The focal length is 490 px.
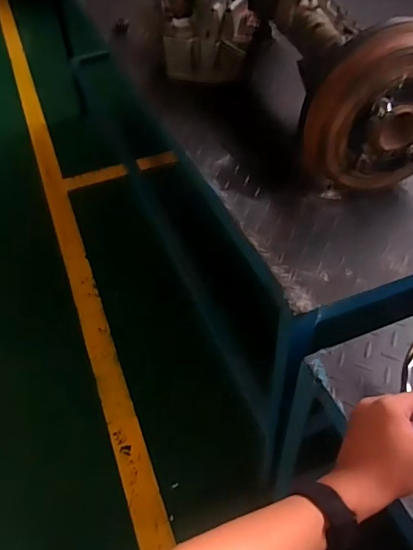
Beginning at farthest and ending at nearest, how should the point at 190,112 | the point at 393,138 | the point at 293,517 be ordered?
the point at 190,112, the point at 393,138, the point at 293,517

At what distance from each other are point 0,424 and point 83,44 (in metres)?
1.437

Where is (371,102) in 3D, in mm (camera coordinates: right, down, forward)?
(214, -223, 680)

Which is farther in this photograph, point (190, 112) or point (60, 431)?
point (60, 431)

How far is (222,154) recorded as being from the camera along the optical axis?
0.910 meters

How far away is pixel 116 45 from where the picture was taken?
4.030 ft

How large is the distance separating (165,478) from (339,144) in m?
0.847

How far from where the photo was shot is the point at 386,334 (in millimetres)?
619

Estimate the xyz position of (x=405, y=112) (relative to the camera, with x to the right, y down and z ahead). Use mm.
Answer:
(267, -216, 699)

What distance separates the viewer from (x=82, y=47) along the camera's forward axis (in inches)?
77.33

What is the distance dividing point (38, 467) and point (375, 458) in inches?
50.66

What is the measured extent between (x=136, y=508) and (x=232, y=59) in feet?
3.281

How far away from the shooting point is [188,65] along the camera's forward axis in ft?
3.401

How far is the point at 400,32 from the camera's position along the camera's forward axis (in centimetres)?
65.1

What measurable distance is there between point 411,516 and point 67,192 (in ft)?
5.456

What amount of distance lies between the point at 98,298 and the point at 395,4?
110.5 centimetres

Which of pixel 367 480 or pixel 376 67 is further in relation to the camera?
pixel 376 67

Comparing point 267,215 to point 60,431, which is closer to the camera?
point 267,215

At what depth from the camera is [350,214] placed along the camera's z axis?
78.1 centimetres

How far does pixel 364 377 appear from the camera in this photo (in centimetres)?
58.2

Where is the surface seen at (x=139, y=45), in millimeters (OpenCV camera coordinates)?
(-155, -520, 1180)

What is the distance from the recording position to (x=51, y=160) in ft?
6.320

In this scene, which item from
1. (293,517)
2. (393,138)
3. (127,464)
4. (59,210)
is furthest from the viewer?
(59,210)
